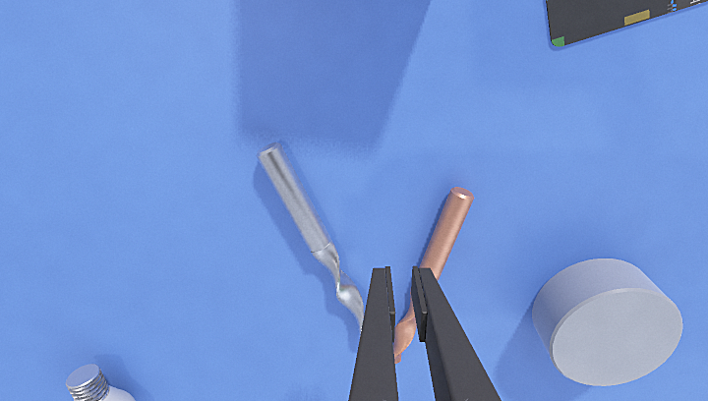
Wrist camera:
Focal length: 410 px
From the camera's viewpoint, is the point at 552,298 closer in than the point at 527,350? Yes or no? Yes
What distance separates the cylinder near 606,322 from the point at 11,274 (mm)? That's roughly 254 millimeters.
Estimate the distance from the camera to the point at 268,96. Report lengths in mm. Maybe 149 millimeters.
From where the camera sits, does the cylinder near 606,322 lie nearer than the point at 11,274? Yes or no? Yes
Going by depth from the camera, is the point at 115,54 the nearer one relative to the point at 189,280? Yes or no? Yes
